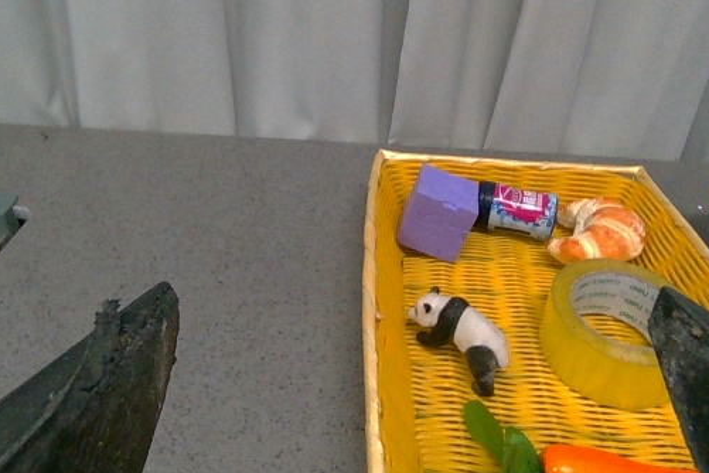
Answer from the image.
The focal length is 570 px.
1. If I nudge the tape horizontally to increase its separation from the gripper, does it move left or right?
right
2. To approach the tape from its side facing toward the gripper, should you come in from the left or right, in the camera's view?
left
